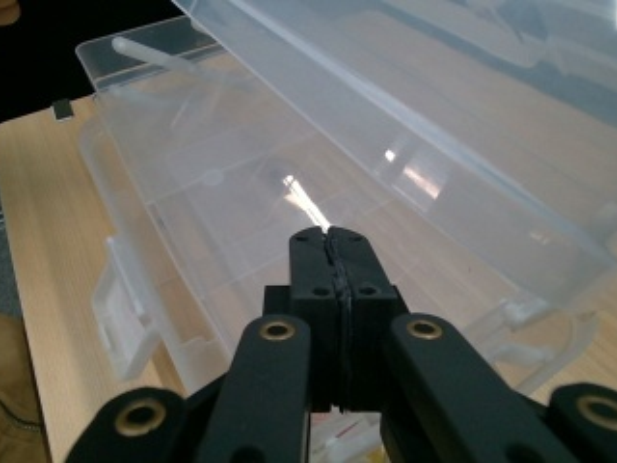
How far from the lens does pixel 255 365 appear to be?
0.201 ft

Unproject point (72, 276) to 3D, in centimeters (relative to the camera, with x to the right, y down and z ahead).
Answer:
(-19.9, 3.8, 34.3)

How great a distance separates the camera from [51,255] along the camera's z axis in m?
0.359

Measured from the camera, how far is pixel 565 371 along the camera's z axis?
28.9 cm

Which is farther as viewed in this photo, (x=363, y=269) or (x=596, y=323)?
(x=596, y=323)

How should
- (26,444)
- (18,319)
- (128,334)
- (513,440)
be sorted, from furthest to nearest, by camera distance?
(18,319)
(26,444)
(128,334)
(513,440)

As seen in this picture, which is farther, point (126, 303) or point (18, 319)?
point (18, 319)

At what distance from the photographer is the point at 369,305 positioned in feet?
0.261

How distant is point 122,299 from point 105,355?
3.46 inches

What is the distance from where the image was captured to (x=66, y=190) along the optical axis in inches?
16.41

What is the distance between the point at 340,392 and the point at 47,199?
1.395 ft

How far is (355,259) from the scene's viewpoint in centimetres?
9.5

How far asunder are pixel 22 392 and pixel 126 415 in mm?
300

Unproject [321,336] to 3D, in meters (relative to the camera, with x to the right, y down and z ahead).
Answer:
(0.002, 0.020, 0.080)

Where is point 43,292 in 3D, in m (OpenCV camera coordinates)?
(-0.218, 0.050, 0.333)

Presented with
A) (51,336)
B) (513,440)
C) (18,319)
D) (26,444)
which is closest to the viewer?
(513,440)

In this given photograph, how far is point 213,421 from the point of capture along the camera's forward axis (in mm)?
51

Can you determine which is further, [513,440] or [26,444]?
[26,444]

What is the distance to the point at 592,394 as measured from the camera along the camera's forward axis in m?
0.057

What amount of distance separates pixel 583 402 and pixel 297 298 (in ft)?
0.150

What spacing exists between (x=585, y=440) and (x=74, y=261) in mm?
384

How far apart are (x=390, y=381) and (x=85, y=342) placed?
0.294 m

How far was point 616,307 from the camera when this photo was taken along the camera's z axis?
32.1 centimetres
